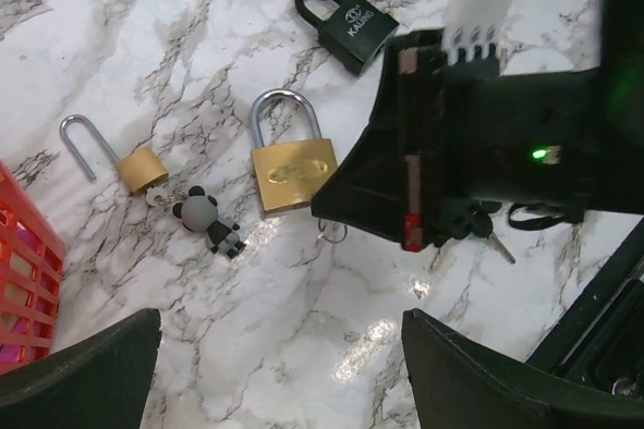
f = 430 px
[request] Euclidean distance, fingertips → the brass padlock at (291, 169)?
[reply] about 20.5 cm
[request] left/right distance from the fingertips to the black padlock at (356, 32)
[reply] right: 5.5 cm
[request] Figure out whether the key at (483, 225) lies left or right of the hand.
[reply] right
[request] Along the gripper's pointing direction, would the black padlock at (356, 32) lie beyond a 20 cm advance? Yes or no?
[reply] yes
